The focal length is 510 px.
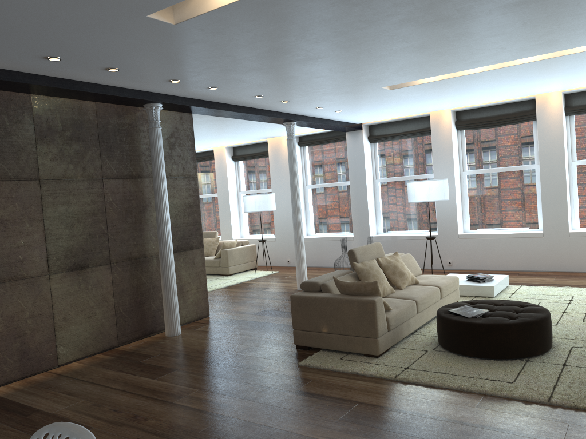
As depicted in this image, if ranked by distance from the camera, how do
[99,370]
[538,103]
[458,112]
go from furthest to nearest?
1. [458,112]
2. [538,103]
3. [99,370]

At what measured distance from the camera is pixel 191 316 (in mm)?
7008

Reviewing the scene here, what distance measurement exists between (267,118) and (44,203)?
3744 mm

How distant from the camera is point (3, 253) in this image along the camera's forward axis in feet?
16.4

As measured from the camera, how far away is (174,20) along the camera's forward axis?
152 inches

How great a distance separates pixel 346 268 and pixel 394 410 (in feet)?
23.6

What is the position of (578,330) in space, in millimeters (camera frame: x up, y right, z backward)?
(-1147, 2947, -5232)

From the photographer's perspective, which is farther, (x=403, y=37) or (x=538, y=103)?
(x=538, y=103)

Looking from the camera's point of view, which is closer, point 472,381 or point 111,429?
point 111,429

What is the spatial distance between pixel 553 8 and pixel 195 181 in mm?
4769

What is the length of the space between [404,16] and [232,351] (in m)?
3.71

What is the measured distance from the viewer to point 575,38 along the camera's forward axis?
511 centimetres

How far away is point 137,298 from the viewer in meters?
6.28

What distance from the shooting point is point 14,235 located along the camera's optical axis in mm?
5097

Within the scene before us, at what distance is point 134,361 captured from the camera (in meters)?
5.42

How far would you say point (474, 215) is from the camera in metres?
9.66

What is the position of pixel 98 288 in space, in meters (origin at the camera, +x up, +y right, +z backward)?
(-0.80, -2.24, -5.84)

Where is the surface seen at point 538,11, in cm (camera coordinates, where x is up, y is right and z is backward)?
(173, 203, -421)

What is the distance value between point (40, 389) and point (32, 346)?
23.6 inches

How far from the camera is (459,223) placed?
31.6 feet

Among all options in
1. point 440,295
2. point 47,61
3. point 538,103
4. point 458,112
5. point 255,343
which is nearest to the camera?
point 47,61

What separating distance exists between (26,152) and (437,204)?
7.11m

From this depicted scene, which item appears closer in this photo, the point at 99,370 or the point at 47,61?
the point at 47,61
